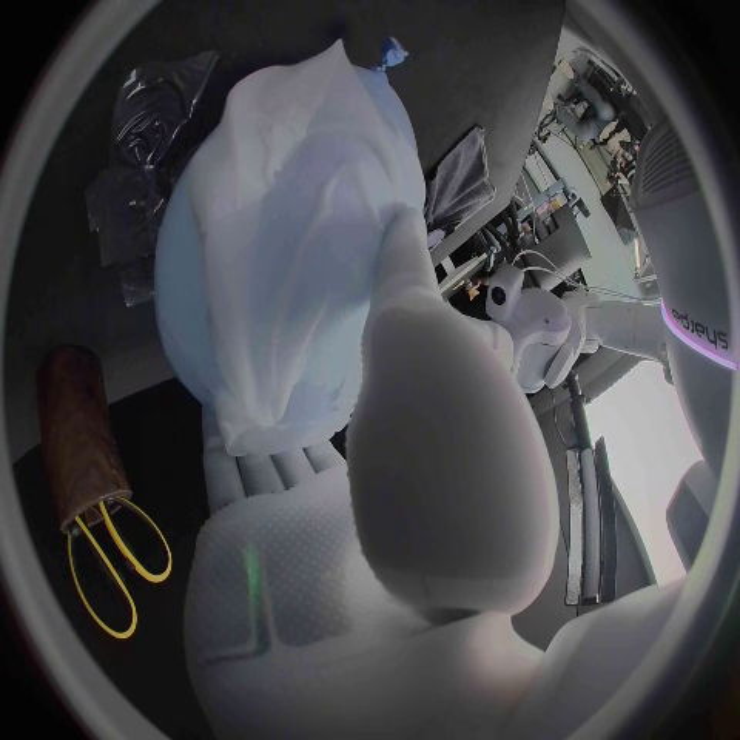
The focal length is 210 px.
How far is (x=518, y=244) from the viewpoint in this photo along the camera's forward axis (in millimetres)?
611

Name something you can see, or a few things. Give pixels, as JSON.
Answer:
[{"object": "mask", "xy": [309, 230]}, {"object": "brown holder", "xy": [79, 417]}, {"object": "scissors", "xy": [108, 565]}, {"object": "balloon", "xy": [193, 292]}]
